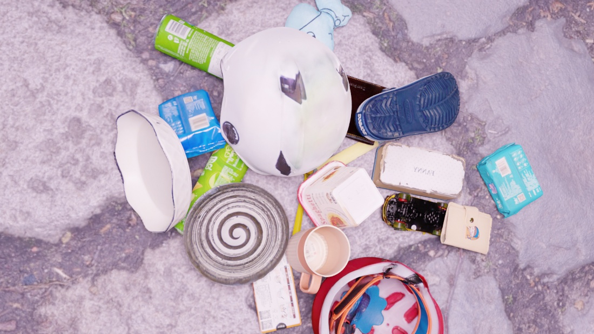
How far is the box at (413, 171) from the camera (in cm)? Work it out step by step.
Opposite edges: (373, 163), (463, 181)
Actual size parallel to the image plane ~ 17.6 cm
Size in pixels = sqrt((463 - 373)**2 + (181 - 163)**2) = 92 px
Focal length ~ 500 px
Depth = focal length * actual size / size in pixels = 500 * 17.6 / 92 = 95.7 cm
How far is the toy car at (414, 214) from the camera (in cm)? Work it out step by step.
Opposite edges: (381, 207), (443, 221)
Actual size parallel to the image plane ~ 12.3 cm
Size in pixels = sqrt((443 - 381)**2 + (221 - 207)**2) = 64 px
Depth = focal length * actual size / size in pixels = 500 * 12.3 / 64 = 96.1 cm
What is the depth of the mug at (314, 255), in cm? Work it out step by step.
Opposite edges: (292, 268), (349, 243)
Actual size parallel to the image plane ~ 10.7 cm
Size in pixels = sqrt((349 - 292)**2 + (268 - 243)**2) = 62 px
Depth = focal length * actual size / size in pixels = 500 * 10.7 / 62 = 86.3 cm
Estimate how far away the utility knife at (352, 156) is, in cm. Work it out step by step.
Opposite edges: (317, 168), (378, 142)
Actual size parallel to the image plane ~ 12.8 cm
Size in pixels = sqrt((378 - 317)**2 + (168 - 142)**2) = 66 px
Depth = focal length * actual size / size in pixels = 500 * 12.8 / 66 = 97.0 cm
